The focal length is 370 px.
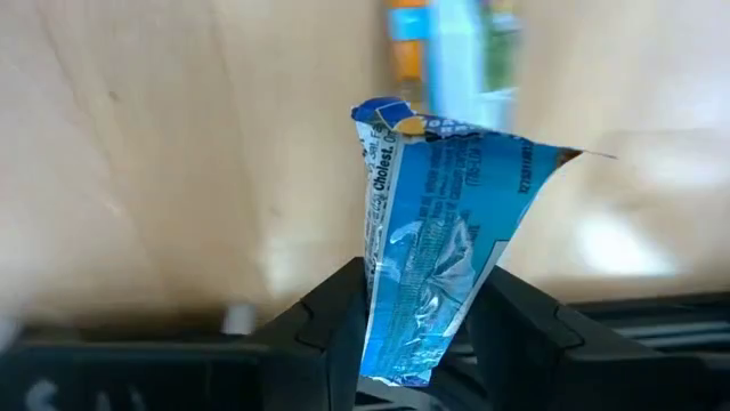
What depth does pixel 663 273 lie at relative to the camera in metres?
0.221

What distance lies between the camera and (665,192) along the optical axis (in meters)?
0.181

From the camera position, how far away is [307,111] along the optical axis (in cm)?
13.0

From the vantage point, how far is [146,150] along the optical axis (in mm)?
130

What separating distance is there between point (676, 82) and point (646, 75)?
0.051 ft

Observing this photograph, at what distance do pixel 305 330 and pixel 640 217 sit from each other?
0.647 ft

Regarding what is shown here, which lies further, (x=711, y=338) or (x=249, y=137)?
(x=711, y=338)

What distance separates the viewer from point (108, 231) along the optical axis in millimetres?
148

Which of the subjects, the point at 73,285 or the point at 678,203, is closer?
the point at 73,285

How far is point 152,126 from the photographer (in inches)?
4.94

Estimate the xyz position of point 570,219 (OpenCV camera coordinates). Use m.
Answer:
(0.101, 0.005, 0.183)

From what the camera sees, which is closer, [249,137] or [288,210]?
[249,137]

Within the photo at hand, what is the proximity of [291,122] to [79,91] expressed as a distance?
66mm

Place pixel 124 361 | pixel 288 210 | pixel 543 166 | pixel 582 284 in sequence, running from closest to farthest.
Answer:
pixel 124 361
pixel 543 166
pixel 288 210
pixel 582 284

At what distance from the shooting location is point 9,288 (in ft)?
0.518

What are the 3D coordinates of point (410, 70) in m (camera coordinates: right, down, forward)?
(0.014, -0.046, 0.121)

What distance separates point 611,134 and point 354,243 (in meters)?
0.120

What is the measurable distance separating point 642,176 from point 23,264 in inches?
10.85

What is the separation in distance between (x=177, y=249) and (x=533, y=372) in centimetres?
14.6

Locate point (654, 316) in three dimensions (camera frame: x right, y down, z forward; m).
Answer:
(0.179, 0.067, 0.229)

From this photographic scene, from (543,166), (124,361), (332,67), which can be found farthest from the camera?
(332,67)

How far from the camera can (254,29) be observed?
0.369 ft

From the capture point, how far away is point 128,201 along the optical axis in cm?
14.1
